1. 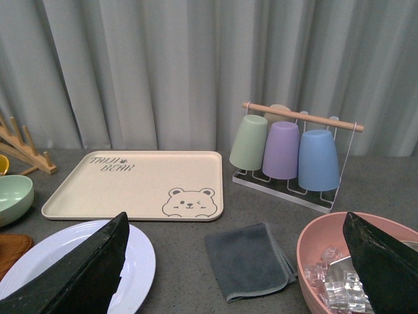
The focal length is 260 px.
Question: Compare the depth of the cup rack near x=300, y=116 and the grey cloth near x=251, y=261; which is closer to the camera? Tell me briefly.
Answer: The closer one is the grey cloth.

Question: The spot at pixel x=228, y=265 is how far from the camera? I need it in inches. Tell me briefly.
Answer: Approximately 17 inches.

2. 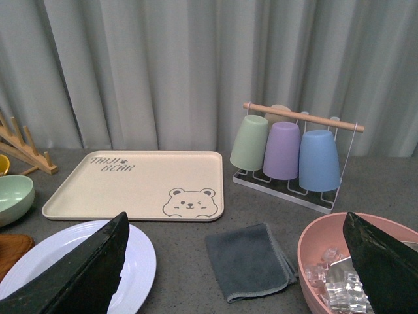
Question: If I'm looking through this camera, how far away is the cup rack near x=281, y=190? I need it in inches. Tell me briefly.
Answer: I'd say 23 inches.

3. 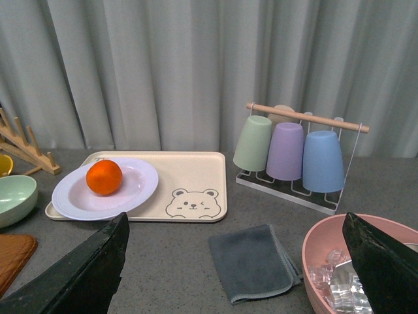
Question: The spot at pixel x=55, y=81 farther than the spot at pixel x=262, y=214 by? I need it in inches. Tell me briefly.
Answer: 6 inches more distance.

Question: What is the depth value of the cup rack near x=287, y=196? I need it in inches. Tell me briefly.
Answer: Somewhere near 23 inches.

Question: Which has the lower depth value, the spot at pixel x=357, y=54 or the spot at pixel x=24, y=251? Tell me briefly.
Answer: It's the spot at pixel x=24, y=251.

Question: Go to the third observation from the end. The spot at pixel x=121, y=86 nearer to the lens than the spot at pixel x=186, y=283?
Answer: no

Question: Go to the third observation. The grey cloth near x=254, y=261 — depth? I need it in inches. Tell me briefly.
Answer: The camera is 17 inches from the grey cloth near x=254, y=261.

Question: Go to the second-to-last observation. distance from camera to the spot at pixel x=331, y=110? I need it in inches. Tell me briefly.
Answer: Approximately 28 inches.

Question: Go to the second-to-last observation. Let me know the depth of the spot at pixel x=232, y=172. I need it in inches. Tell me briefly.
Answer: Roughly 27 inches.

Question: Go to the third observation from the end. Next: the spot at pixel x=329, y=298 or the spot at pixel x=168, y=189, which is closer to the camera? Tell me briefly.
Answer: Closer: the spot at pixel x=329, y=298

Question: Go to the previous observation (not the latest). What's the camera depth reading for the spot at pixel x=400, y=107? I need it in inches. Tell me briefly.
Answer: Roughly 28 inches from the viewpoint.

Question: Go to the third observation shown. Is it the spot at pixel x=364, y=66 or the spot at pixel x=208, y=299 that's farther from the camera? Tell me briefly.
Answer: My answer is the spot at pixel x=364, y=66.

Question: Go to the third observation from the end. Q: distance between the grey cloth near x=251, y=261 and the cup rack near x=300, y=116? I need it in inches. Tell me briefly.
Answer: I'd say 12 inches.

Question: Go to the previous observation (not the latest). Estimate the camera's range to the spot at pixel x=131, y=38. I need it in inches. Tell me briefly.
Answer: Approximately 24 inches.

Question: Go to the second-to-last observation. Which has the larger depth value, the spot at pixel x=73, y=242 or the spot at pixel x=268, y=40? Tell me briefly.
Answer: The spot at pixel x=268, y=40 lies farther out.

